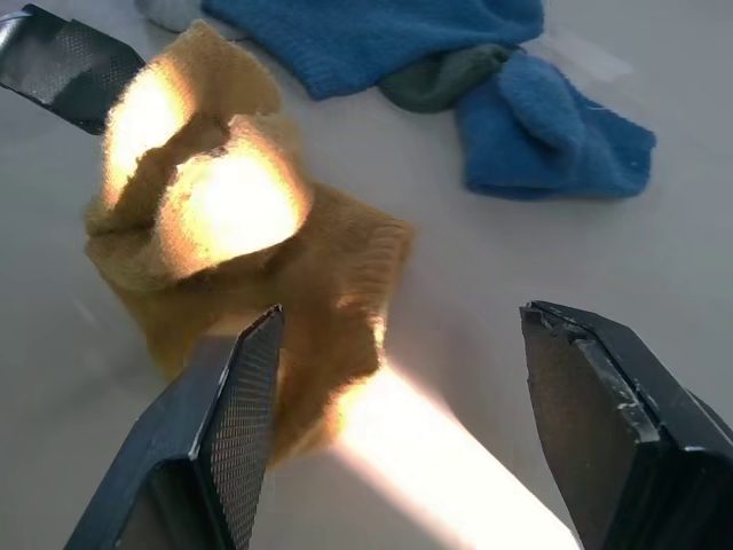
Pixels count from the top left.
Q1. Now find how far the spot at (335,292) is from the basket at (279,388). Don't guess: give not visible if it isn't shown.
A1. not visible

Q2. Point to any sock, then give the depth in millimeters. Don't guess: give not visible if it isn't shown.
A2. (265,241), 106 mm

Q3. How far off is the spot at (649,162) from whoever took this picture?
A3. 193 mm, roughly.

